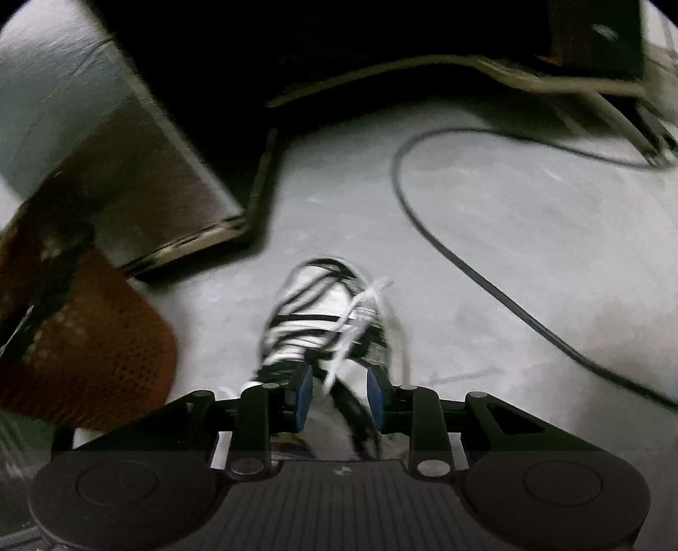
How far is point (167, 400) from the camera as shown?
335 millimetres

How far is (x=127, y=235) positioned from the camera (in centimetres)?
35.3

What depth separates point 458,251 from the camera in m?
0.306

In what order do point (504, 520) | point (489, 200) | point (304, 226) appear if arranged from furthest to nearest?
point (304, 226), point (489, 200), point (504, 520)

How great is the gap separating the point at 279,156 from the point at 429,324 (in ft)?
1.432

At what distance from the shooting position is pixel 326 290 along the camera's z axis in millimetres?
258

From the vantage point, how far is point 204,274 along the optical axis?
16.94 inches

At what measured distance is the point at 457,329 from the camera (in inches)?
10.44

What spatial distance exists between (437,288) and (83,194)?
43.4 centimetres

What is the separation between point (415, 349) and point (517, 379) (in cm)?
9.4

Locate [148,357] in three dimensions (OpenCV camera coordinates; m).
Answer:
(-0.219, 0.066, 0.310)

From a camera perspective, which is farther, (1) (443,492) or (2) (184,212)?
(2) (184,212)

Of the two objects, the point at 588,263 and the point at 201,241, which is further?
the point at 201,241

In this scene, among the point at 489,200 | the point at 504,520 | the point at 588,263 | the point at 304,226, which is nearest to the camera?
the point at 504,520

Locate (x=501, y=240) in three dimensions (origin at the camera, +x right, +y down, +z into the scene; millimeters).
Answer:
(170, -61, 294)

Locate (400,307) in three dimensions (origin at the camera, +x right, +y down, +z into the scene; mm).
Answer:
(59, 7, 297)

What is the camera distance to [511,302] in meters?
0.258

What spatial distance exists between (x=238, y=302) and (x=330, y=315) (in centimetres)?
18.4

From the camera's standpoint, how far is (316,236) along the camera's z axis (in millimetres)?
388

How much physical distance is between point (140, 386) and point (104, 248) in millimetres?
224

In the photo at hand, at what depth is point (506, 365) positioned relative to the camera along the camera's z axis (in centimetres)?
23.3

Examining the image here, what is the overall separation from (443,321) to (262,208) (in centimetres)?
32.8
